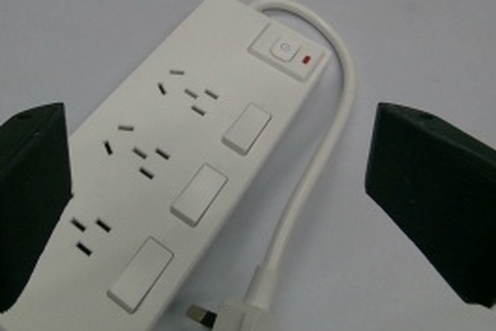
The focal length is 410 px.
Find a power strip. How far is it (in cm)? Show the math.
Location: (171, 146)
Opposite edges: (77, 131), (220, 227)
Span in the image = √((220 - 77)² + (227 - 131)²) = 172 px
Real span ≈ 8.5 cm
Distance = focal length × real span / span in the image = 410 × 8.5 / 172 = 20.3 cm
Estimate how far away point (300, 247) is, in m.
0.207
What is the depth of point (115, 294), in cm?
16.7
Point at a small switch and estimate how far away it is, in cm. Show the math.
Location: (133, 285)
Opposite edges: (119, 303), (162, 246)
Span in the image = √((162 - 119)² + (303 - 246)²) = 71 px
Real span ≈ 2.9 cm
Distance = focal length × real span / span in the image = 410 × 2.9 / 71 = 16.7 cm
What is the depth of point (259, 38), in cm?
24.1
